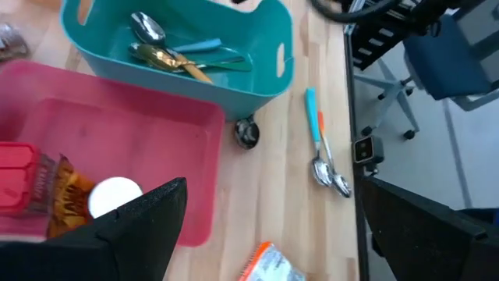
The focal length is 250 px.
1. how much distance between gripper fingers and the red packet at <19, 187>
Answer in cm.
25
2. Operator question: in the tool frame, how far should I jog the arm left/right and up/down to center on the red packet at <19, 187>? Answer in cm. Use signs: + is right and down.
(-22, 6)
